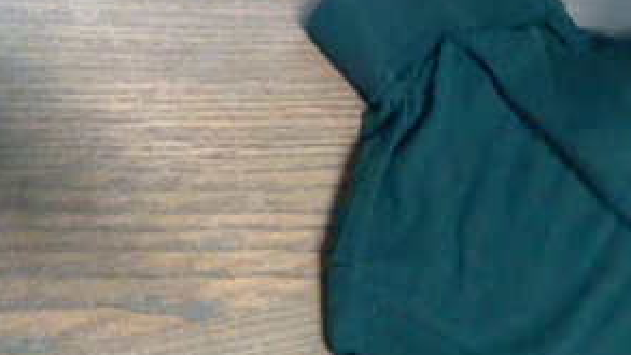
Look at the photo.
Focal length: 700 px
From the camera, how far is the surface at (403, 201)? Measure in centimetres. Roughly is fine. 42
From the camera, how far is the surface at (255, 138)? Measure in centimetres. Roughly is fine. 40
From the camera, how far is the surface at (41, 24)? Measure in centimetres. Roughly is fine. 37
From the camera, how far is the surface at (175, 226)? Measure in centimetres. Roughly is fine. 35
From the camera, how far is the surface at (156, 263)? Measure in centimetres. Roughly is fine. 34
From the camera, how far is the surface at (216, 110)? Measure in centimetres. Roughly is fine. 39
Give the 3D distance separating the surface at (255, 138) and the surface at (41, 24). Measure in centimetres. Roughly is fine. 13
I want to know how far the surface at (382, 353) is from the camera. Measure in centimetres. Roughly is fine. 37
